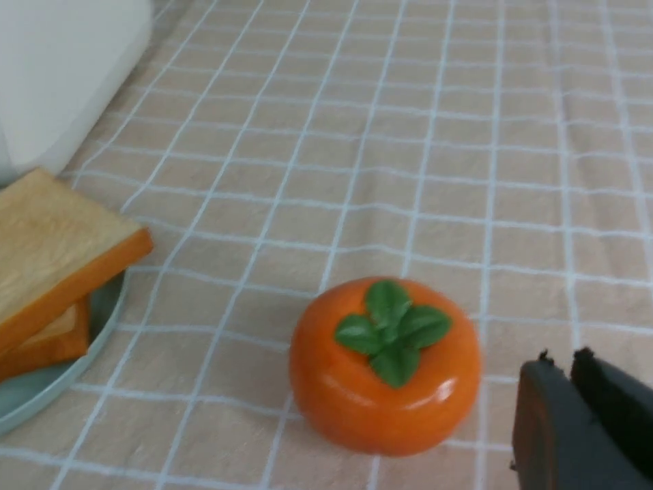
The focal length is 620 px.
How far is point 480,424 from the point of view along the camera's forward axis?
301 millimetres

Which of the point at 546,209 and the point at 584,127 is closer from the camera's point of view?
the point at 546,209

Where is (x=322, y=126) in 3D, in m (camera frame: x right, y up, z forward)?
(-0.003, 0.094, 0.493)

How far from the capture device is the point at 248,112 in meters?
0.511

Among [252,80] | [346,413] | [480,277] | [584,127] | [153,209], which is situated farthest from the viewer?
[252,80]

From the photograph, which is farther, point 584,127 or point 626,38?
point 626,38

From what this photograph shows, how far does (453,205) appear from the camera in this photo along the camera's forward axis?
1.373 ft

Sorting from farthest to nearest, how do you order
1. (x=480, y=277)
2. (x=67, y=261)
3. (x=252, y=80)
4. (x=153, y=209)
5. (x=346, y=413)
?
(x=252, y=80), (x=153, y=209), (x=480, y=277), (x=67, y=261), (x=346, y=413)

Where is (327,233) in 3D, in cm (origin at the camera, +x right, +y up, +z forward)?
(0.1, 0.7, 40.3)

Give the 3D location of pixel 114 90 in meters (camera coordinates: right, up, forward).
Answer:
(-0.169, 0.123, 0.496)

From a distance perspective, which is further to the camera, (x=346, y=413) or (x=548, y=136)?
(x=548, y=136)

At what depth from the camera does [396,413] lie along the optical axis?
0.255 meters

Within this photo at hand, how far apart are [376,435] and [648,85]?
16.10 inches

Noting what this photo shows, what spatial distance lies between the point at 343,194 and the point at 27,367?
0.224 metres

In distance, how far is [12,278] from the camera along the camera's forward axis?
314mm

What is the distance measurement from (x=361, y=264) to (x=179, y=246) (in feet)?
0.386

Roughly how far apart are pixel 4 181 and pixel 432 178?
0.287m

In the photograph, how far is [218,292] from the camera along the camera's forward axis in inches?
14.47

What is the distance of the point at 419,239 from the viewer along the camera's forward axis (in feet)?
1.300

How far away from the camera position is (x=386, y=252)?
38.9cm

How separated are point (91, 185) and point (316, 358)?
256 millimetres

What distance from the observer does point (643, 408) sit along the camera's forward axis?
0.299ft

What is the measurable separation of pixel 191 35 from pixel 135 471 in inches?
17.83
